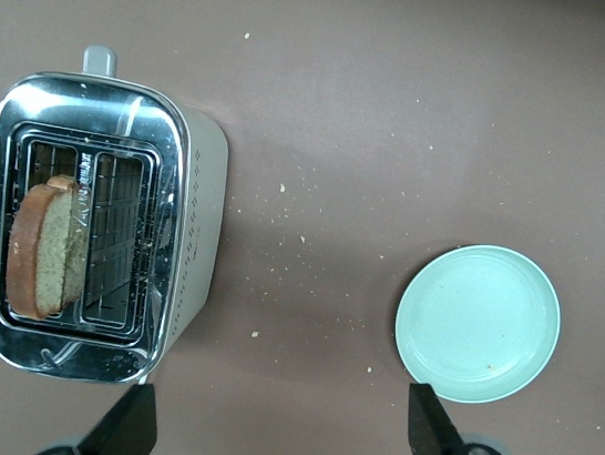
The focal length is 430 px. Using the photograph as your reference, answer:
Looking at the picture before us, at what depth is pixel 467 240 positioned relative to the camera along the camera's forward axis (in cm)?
51.8

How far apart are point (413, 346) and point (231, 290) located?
0.24m

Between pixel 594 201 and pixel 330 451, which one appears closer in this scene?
pixel 594 201

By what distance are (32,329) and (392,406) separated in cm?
41.9

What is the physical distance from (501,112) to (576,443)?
1.446ft

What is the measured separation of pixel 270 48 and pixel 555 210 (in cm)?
39.0

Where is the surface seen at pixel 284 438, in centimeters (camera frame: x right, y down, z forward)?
(-2.4, 27.7, 55.9)

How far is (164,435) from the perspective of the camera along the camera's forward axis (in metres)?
0.56

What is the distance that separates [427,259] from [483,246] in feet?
0.22

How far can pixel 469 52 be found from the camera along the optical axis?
1.602ft

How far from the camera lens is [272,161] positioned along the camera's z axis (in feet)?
1.67

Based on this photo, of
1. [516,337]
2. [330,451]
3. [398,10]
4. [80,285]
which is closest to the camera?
[80,285]

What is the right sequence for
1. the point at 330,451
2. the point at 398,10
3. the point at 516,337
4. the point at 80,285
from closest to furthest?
the point at 80,285, the point at 398,10, the point at 516,337, the point at 330,451

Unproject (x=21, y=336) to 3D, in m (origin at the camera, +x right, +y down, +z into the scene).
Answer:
(-0.228, 0.089, 0.350)

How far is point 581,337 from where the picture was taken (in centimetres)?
53.2

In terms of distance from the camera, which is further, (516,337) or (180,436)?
(180,436)

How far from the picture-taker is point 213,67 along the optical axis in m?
0.50

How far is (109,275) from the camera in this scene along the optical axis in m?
0.37

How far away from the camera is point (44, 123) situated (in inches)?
12.89

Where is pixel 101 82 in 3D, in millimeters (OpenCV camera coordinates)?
(-152, -109, 325)

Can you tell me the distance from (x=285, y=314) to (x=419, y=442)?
40.9cm

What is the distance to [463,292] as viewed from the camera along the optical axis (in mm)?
520

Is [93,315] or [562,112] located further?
[562,112]
